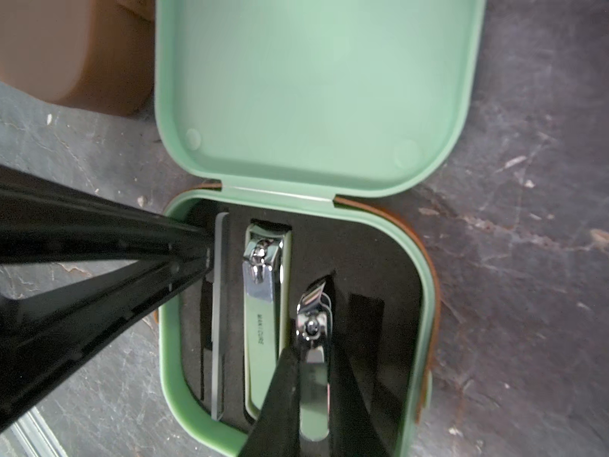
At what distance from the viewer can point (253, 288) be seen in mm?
100

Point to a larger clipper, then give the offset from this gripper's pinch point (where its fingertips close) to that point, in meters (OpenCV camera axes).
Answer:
(263, 300), offset (-0.021, -0.023, 0.004)

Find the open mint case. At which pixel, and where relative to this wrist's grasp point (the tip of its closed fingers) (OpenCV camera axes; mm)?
(168, 336), offset (-68, -2, 27)

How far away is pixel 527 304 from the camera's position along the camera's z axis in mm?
82

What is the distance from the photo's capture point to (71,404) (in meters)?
0.19

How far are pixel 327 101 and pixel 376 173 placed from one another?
28 millimetres

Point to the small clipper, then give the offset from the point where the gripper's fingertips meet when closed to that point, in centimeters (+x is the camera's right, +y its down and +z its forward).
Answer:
(314, 329), offset (-0.1, -1.7, -0.8)

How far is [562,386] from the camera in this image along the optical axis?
0.268ft

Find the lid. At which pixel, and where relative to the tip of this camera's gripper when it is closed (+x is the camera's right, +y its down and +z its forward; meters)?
(312, 78), offset (-0.002, -0.096, -0.011)

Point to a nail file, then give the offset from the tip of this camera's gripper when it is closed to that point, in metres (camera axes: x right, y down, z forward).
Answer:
(219, 316), offset (-0.041, -0.013, 0.017)

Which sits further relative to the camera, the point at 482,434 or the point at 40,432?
the point at 40,432

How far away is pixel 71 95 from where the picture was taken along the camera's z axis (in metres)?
0.11

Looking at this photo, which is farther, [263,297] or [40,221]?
[263,297]

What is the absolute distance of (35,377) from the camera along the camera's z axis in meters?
0.07

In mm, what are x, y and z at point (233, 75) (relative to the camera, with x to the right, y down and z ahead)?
(-26, -53, 96)

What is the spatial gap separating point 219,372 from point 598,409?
0.14 meters

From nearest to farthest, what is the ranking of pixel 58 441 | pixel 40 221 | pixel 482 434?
pixel 40 221 < pixel 482 434 < pixel 58 441

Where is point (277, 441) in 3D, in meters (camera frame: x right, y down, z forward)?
(-0.006, 0.046, 0.060)

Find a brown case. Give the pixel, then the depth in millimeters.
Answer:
[55,51], 102 millimeters

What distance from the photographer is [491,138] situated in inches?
3.04

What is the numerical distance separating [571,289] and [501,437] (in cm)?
5.6

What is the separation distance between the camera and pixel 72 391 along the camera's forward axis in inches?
7.53
